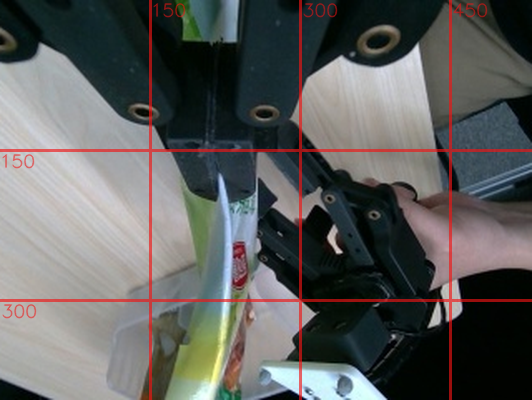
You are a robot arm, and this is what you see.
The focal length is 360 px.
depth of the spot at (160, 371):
32.0 cm.
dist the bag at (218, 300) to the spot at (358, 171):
25.3 cm.
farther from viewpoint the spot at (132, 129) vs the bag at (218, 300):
The spot at (132, 129).
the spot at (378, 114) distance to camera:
29.0 cm.
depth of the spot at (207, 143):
7.7 cm.
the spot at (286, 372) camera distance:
18.8 cm.
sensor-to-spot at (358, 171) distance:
32.4 cm.
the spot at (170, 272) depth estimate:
38.3 cm.
